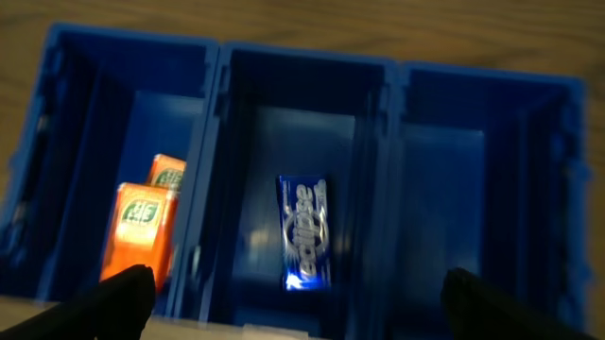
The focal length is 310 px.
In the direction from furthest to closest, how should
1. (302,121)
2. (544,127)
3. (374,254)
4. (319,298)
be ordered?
(302,121) → (319,298) → (544,127) → (374,254)

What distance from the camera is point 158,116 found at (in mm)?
247

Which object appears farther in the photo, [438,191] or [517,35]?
[517,35]

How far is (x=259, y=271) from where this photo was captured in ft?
0.747

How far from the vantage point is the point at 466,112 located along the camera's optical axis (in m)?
0.213

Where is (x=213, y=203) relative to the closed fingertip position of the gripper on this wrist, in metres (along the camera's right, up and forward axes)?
(-0.049, 0.014, 0.071)

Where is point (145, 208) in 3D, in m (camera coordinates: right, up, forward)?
(-0.097, -0.022, 0.193)

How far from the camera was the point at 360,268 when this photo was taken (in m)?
0.176

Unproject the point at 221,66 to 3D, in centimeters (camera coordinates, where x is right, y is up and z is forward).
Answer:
(-4.4, 5.9, 17.0)

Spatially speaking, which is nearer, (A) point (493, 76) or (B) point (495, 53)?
(A) point (493, 76)

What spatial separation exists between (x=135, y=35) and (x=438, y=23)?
23.6 centimetres

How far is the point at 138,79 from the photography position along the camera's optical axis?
0.734ft

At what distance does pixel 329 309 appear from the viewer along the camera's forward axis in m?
0.217

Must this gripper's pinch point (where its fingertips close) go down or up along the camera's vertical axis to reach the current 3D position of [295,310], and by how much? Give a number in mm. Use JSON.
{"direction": "down", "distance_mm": 66}

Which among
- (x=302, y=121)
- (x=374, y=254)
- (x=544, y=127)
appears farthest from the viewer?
(x=302, y=121)

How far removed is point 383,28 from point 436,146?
0.111 meters

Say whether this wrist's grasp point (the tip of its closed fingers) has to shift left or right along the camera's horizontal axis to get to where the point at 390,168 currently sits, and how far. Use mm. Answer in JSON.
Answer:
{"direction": "right", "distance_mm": 47}

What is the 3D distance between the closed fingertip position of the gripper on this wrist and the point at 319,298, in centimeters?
13.8

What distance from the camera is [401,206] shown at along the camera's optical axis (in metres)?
0.237

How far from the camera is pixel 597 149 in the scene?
9.68 inches

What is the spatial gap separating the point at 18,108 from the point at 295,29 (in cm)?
24.0

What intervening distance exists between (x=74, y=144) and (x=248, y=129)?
110 millimetres

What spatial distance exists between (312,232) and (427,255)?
0.301 feet

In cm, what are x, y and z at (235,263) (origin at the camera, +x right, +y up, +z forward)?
(-4.8, -6.7, 22.9)

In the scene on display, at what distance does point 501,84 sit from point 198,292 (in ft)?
0.675

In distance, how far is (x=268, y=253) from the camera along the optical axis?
0.755 feet
